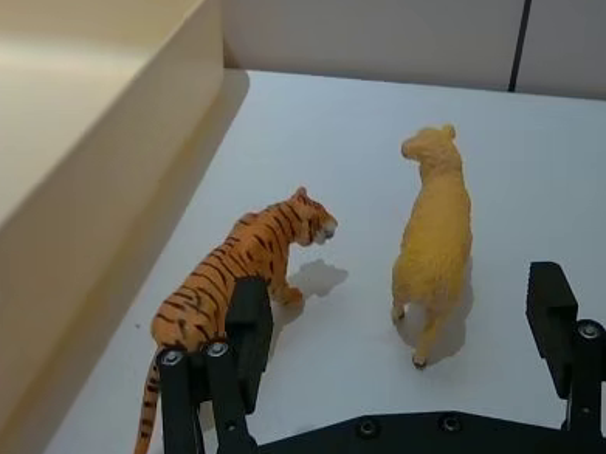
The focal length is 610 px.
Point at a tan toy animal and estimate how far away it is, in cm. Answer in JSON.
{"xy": [436, 247], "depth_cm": 22.7}
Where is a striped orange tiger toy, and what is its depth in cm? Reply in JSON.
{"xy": [188, 321], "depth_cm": 20.0}
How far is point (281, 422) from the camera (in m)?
0.23
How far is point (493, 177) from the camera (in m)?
0.35
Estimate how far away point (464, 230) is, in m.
0.24
